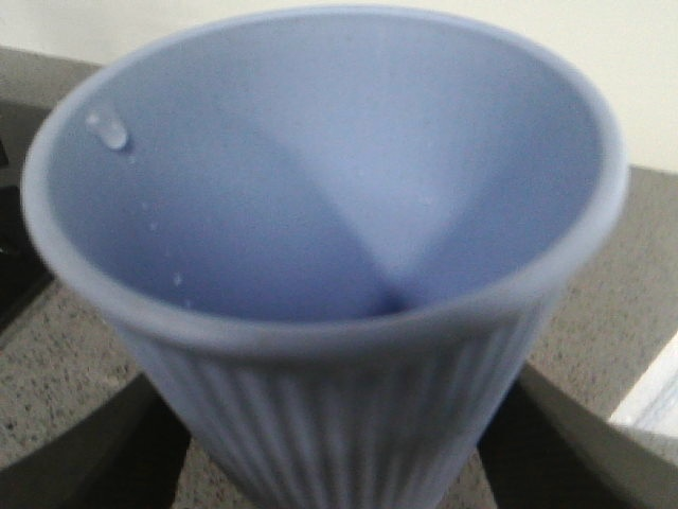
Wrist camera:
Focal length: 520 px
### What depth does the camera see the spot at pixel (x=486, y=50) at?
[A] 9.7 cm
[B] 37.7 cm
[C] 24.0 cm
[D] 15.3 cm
[A] 9.7 cm

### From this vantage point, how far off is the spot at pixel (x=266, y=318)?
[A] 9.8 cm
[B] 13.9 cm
[B] 13.9 cm

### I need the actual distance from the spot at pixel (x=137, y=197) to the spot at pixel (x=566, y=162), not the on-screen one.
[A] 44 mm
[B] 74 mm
[B] 74 mm

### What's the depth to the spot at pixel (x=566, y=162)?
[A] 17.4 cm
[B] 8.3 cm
[B] 8.3 cm

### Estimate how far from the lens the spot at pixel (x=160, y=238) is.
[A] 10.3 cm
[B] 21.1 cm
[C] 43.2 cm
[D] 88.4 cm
[A] 10.3 cm

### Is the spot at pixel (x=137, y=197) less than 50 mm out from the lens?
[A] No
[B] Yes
[A] No

